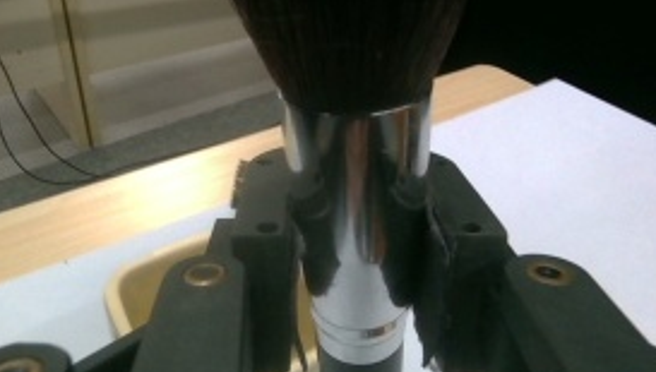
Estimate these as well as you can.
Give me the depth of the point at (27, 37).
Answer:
48.4 in
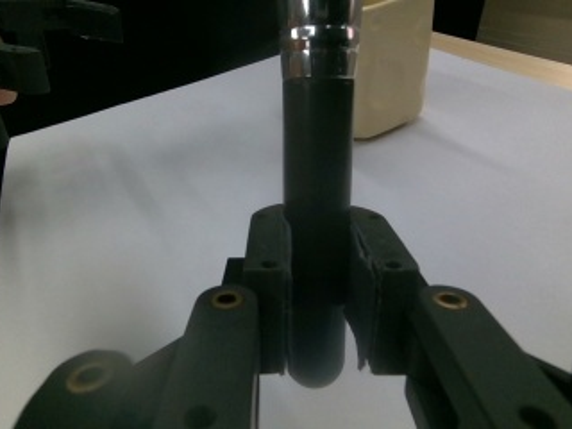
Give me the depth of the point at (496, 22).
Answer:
56.9 in
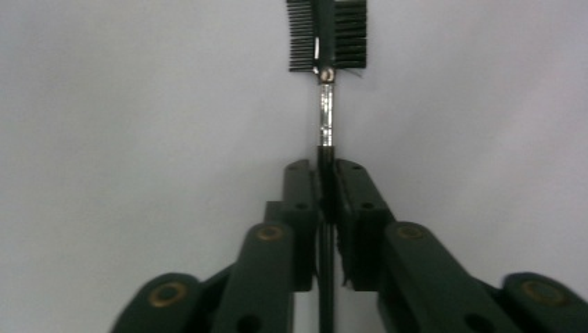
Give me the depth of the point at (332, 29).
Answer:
3.3 in
